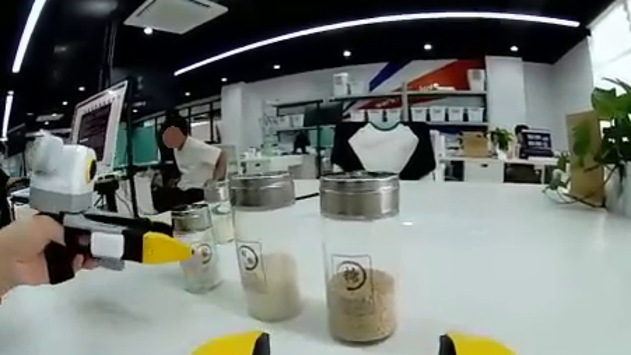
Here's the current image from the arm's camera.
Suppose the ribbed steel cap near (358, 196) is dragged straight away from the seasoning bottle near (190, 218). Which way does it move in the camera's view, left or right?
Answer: Right.
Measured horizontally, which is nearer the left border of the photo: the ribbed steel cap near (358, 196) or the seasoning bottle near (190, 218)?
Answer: The seasoning bottle.
